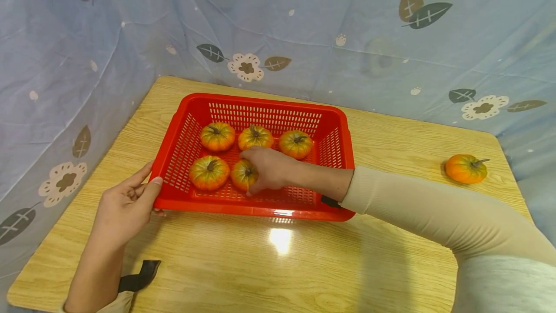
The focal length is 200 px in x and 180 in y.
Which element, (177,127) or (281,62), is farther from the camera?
(281,62)

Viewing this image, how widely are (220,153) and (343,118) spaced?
284mm

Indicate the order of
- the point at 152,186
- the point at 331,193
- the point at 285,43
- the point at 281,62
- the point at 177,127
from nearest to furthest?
the point at 331,193 → the point at 152,186 → the point at 177,127 → the point at 285,43 → the point at 281,62

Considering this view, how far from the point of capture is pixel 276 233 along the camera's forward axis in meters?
0.404

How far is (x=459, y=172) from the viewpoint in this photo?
18.56 inches

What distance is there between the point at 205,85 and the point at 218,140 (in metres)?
0.254

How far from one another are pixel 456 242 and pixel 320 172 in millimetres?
167

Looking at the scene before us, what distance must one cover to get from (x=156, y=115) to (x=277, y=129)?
1.039 ft

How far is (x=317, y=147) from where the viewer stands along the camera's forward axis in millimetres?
489

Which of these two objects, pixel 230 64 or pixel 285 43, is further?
pixel 230 64

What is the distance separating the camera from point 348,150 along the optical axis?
0.393m

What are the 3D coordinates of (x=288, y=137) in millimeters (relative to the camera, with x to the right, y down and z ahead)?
(26, -49, 458)

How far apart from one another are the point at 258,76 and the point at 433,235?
0.510 m

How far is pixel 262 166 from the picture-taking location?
1.087 ft

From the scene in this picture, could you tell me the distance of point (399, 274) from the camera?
38.7 centimetres

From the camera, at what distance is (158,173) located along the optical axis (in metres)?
0.336

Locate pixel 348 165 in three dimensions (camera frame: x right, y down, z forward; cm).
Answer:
(13.2, 1.7, 37.5)

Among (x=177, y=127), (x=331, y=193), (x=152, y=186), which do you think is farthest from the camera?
(x=177, y=127)

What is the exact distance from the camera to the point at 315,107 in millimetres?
440

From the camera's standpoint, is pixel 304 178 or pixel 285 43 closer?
pixel 304 178

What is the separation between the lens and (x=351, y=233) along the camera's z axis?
0.420 m

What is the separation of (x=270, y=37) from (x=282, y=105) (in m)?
0.167

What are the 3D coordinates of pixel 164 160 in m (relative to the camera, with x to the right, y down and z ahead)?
(-0.195, 0.007, 0.349)
